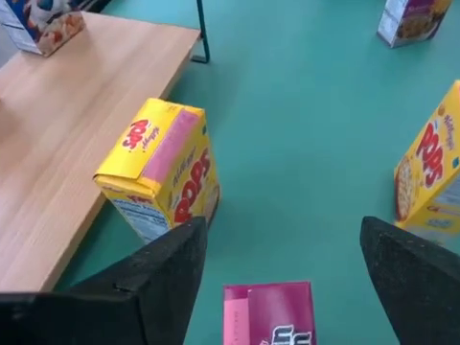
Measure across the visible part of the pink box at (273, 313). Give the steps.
Real span ≈ 4.0 cm
Edge pixels: (223, 313), (313, 313)
Span in pixels = 313 - 223 = 90 px
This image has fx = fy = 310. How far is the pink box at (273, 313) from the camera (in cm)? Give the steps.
Depth = focal length × real span / span in pixels = 310 × 4.0 / 90 = 13.8 cm
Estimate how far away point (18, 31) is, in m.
0.33
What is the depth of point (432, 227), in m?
0.26
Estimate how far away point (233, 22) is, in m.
0.47
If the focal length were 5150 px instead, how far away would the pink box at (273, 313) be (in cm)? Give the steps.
Depth = focal length × real span / span in pixels = 5150 × 4.0 / 90 = 228.9 cm
